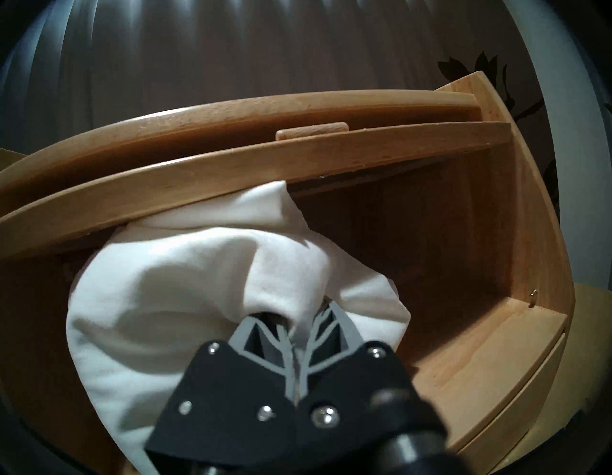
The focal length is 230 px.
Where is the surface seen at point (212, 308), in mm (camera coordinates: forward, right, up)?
(106, -42, -34)

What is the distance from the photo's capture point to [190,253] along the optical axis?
9.5 cm

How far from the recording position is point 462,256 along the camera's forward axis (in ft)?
0.835

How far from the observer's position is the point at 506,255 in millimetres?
201

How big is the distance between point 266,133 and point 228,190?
0.060 meters

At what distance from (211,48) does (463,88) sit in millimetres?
1080

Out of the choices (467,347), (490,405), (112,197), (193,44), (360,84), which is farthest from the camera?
(360,84)

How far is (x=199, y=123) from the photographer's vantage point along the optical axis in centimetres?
11.9

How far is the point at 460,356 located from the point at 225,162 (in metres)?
0.209

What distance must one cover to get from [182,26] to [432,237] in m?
1.252

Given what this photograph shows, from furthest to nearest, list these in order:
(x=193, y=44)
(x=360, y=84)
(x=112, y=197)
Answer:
(x=360, y=84), (x=193, y=44), (x=112, y=197)

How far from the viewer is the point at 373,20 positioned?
1.012m

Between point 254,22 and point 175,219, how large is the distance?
126.3cm

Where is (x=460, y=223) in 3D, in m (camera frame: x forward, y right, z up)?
(0.247, 0.179, 0.014)

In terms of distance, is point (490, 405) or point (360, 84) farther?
point (360, 84)

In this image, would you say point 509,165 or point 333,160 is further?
point 509,165

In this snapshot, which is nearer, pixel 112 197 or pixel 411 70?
pixel 112 197

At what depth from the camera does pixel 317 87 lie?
0.971 meters

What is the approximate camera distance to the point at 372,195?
1.307 ft

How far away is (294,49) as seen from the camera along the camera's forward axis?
0.944 m

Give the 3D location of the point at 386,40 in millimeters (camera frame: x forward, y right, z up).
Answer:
(1035, 434, 1002)

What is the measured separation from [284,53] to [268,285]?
3.867 feet

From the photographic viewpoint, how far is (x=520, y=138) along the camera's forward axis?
166 millimetres
